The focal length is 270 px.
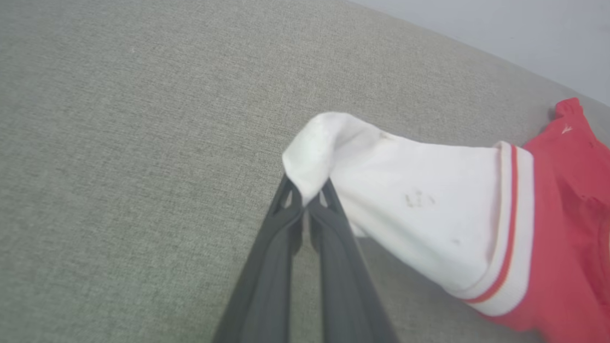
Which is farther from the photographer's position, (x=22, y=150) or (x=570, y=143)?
(x=570, y=143)

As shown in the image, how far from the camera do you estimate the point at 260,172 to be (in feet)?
0.57

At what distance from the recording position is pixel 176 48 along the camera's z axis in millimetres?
214

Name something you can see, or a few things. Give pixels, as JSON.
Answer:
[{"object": "white sleeve", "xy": [404, 200]}]

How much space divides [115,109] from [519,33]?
0.72 meters

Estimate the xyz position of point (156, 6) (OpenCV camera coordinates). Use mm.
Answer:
(-140, -155, 241)

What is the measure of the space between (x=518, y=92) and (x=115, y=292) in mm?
421

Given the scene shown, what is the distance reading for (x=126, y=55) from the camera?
0.20 metres

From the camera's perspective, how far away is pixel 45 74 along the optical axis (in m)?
0.18

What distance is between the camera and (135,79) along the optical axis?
0.624 feet

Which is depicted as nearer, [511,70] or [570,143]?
[570,143]

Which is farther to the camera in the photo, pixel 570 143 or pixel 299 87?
pixel 570 143

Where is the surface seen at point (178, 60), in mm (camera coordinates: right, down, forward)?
(-100, -87, 207)

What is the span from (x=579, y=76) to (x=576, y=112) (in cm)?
43.7

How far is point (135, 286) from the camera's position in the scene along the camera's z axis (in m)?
0.14

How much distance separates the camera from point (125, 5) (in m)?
0.23

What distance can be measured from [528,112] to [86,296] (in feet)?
1.33

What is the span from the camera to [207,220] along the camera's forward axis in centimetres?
15.4
